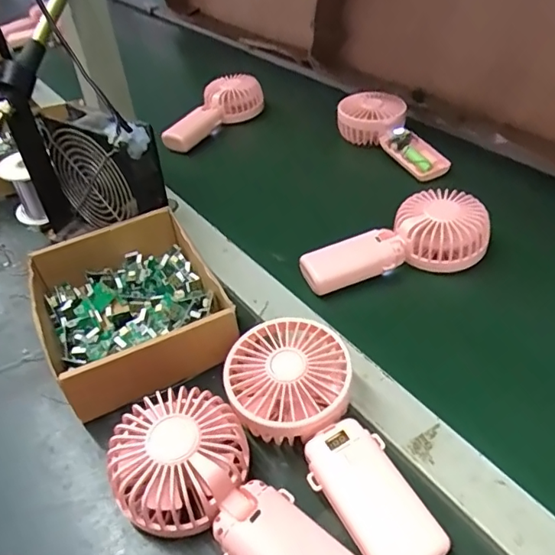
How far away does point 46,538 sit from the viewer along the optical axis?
0.34 m

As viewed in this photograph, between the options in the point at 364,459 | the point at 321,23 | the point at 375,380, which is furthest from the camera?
the point at 321,23

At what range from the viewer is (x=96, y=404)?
0.39 metres

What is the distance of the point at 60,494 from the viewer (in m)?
0.36

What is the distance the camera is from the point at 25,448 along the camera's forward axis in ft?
1.27

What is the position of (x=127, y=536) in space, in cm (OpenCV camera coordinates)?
(-9.5, 16.3, 33.3)

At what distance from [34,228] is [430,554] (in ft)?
1.70

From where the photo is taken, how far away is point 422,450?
0.36 metres

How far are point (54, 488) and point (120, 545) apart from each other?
0.220 ft

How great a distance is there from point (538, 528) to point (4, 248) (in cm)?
55.2

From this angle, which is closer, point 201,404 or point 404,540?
point 404,540

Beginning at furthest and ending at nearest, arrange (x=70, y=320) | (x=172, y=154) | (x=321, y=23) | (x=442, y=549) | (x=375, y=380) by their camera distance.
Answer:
(x=321, y=23) → (x=172, y=154) → (x=70, y=320) → (x=375, y=380) → (x=442, y=549)

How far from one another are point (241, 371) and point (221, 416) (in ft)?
0.12

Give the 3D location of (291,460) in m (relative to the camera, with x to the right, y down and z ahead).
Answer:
(0.010, 0.127, 0.367)

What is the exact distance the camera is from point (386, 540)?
295 mm

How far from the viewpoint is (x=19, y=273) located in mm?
540

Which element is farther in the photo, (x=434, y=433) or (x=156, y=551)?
(x=434, y=433)

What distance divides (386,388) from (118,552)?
8.25 inches

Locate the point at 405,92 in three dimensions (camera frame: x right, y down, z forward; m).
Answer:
(0.185, -0.268, 0.764)

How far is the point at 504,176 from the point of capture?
22.88 inches

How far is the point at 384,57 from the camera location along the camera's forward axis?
34.33 inches

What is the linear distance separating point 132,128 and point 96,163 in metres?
0.06

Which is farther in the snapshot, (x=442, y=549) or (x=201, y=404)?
(x=201, y=404)
